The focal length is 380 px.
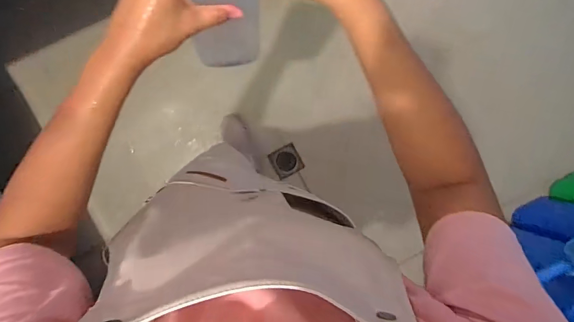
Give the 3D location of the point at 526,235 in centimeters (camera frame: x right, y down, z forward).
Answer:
(77.7, 24.3, 124.5)

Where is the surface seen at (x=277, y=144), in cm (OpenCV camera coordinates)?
(-3.5, -6.2, 139.6)

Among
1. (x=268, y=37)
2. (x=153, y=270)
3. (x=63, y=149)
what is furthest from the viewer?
(x=268, y=37)

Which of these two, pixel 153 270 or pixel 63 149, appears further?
pixel 63 149

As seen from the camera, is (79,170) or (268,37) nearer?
(79,170)

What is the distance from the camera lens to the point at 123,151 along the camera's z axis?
1.290m

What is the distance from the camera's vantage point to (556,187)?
1.482 meters

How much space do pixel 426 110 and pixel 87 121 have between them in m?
0.312

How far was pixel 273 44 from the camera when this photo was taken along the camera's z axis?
50.68 inches

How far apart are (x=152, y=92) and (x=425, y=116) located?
1.110 m

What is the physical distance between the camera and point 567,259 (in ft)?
3.327

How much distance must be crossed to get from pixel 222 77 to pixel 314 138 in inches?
15.22

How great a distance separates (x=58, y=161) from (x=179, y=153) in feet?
3.344

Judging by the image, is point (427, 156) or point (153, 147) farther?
point (153, 147)

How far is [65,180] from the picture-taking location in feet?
1.161

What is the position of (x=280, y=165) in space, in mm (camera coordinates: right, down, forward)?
(-22, 16, 1389)

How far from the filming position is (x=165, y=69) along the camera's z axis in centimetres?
127.3

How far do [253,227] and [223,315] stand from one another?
0.097m

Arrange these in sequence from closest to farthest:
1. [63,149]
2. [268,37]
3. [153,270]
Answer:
[153,270], [63,149], [268,37]

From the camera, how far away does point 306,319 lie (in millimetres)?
253

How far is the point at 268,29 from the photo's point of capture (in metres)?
1.266

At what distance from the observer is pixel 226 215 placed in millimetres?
386

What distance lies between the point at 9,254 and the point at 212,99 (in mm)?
1081
